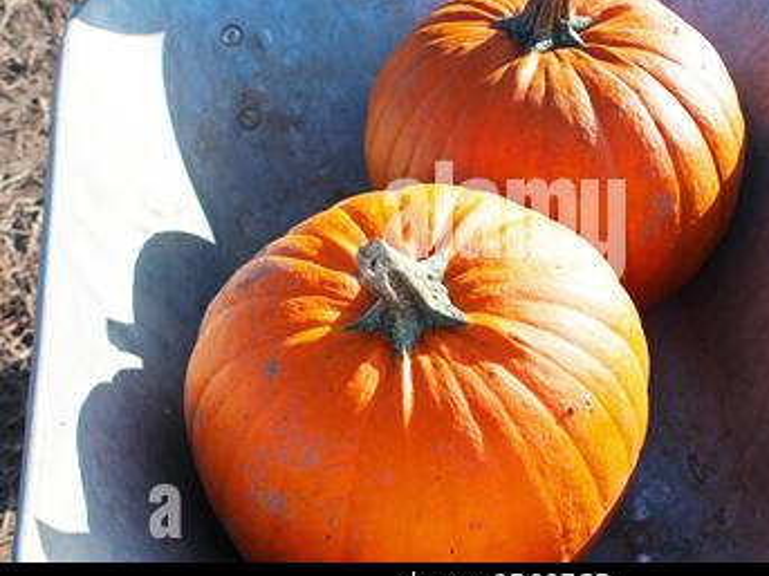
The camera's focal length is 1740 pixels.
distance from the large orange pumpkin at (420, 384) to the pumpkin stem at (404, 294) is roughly 6cm
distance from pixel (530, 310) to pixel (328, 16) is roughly 44cm
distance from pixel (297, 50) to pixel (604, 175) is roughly 32cm
